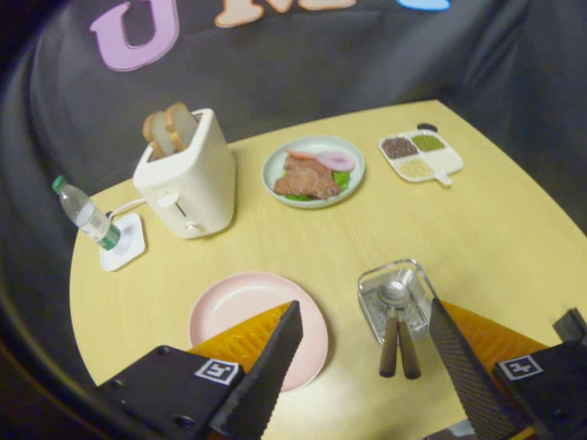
How far does the wooden table at (493, 243) lie from the point of view of this shot? Tell me briefly.
=> Maybe 34.1 centimeters.
Next, the distance between the pink plate at (237, 303) and the wooden table at (493, 243). Tell me briefly.
=> Approximately 42.2 centimeters.
Say which is more distant from the camera: the toaster at (189, 183) or the spot at (186, 278). Tell me briefly.
=> The spot at (186, 278) is farther.
How far is it from the spot at (333, 279) over to the spot at (186, 278)? Tell me briefly.
=> That's roughly 24.5 centimeters.
Quick one: how much further out is the spot at (375, 93) than the pink plate at (237, 303)? Tell me briefly.
=> 30.2 centimeters behind.
